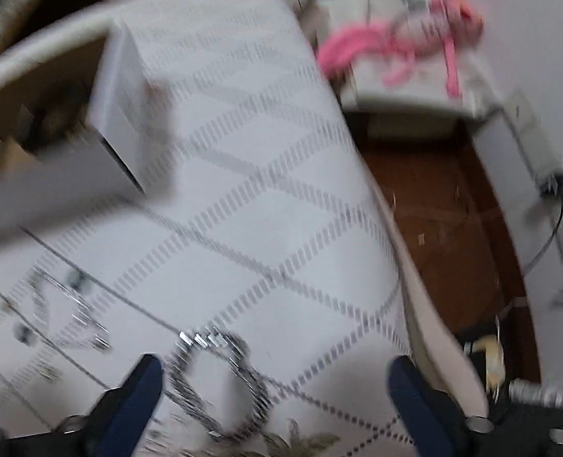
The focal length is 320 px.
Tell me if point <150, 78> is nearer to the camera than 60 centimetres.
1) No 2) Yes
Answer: 2
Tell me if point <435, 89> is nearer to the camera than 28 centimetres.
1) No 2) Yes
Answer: 1
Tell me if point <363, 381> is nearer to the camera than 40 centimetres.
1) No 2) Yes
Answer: 2
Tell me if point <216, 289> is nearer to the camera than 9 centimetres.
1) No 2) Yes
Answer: 1
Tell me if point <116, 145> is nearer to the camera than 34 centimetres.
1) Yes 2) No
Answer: 1
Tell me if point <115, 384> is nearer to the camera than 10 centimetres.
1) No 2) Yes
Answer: 1
